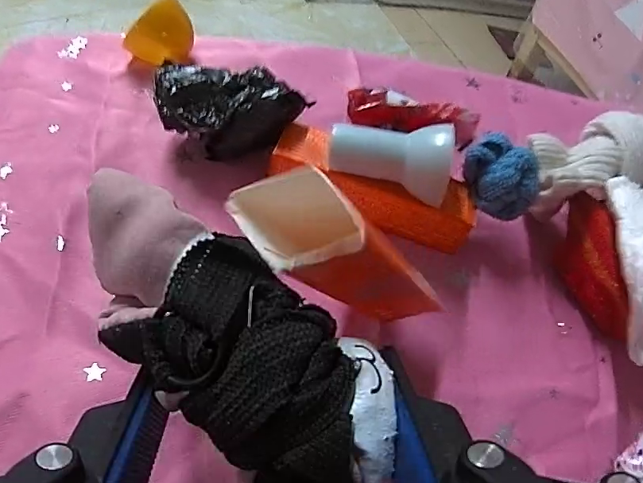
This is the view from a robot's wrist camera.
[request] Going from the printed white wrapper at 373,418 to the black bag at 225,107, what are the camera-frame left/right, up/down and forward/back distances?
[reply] 40 mm left / 93 mm up / 112 mm forward
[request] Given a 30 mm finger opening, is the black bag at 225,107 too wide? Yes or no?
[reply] Yes
